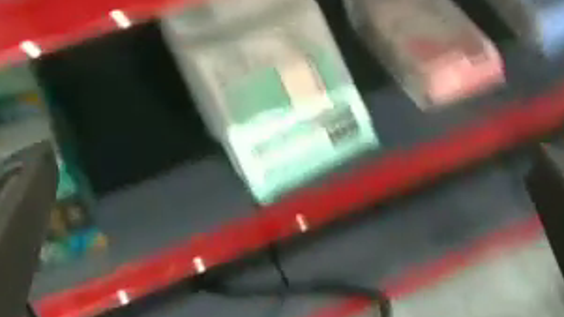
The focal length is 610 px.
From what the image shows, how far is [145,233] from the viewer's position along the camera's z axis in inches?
27.54

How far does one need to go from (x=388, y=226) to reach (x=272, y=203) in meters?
0.449

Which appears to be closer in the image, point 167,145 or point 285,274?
point 167,145

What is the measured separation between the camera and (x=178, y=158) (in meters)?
0.763

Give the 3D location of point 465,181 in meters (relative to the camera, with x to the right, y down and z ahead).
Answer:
(0.345, 0.043, 1.171)

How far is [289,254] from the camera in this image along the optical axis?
1073 millimetres

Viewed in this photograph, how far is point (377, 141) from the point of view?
763 mm

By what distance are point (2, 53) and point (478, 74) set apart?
0.596 meters

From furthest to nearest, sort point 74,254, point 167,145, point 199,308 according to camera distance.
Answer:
point 199,308 > point 167,145 > point 74,254

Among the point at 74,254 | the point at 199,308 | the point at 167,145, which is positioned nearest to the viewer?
the point at 74,254

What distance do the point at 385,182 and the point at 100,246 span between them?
34.9 centimetres

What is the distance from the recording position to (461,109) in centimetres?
79.7

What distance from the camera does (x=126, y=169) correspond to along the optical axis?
2.464 ft

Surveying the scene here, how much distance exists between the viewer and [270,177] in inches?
28.05

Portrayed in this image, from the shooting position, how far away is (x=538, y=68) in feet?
2.728

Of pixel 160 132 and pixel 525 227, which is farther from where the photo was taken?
pixel 525 227

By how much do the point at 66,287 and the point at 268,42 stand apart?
0.355 metres

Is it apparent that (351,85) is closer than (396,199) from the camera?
Yes

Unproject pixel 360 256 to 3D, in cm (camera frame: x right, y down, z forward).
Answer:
(14.0, 17.2, 108.4)

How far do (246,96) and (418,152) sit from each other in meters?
0.228

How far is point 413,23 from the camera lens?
81.3 cm

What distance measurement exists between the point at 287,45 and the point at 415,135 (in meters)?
0.193

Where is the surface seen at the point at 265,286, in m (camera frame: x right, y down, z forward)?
(-0.026, 0.217, 1.038)
